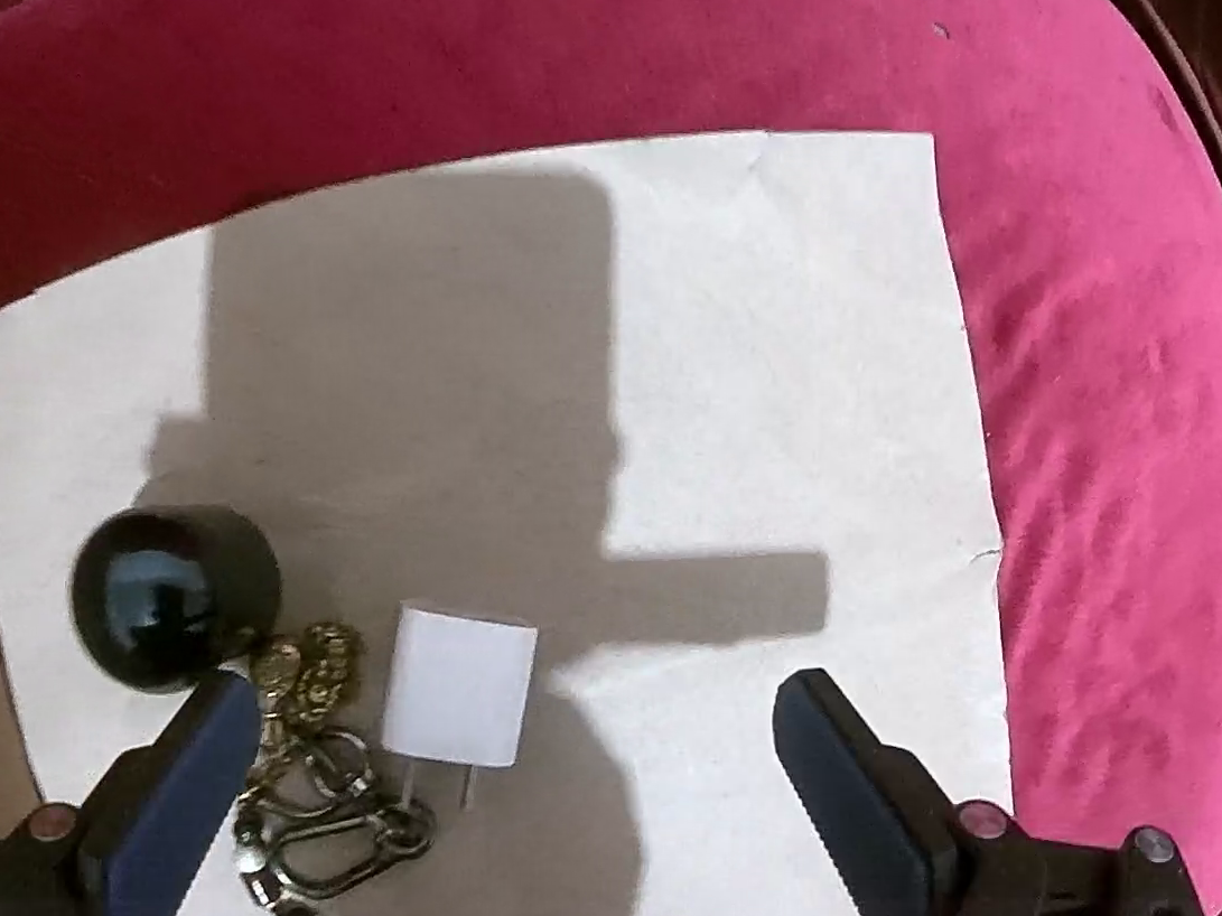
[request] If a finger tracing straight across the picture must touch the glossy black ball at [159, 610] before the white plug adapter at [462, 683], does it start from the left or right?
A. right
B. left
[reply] B. left
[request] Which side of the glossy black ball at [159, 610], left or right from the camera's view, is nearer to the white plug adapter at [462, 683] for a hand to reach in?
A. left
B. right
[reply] B. right
